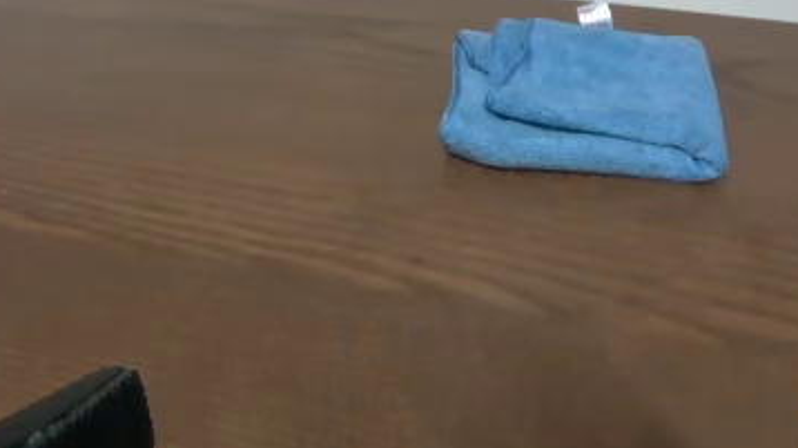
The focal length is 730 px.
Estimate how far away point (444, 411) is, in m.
0.277
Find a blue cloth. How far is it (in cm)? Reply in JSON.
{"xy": [576, 99], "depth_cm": 41.7}
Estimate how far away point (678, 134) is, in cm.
40.1
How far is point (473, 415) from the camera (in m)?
0.276
